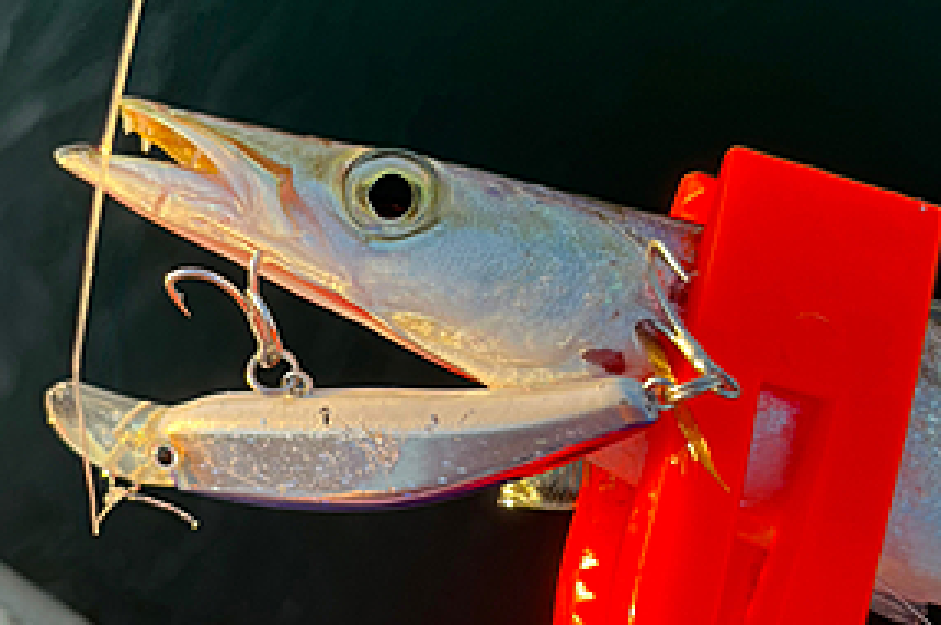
Operator: Looking at this photo, what's the depth of the fishing lure?
A) 34.5 cm B) 19.3 cm
Robot: B
Operator: Range to point [212, 199]?
A) 21.0 cm B) 30.3 cm
Robot: A
Operator: Roughly how far is point [890, 274] from the fishing lure near [343, 439] in the actual scene?
A) 8.2 cm B) 14.0 cm
Robot: A
Operator: How far away does point [340, 409] sit from the point where this was shot?
A) 19.5 cm B) 78.0 cm C) 49.2 cm D) 31.0 cm
Robot: A
Operator: Please verify whether the lens is less than 40 cm from point [890, 274].
A) No B) Yes
Robot: B
Operator: Depth reading at point [682, 485]?
A) 19.9 cm B) 41.5 cm
Robot: A
Operator: Distance of point [682, 485] relative to point [212, 199]?
A) 4.8 cm B) 8.2 cm C) 14.0 cm
Robot: B
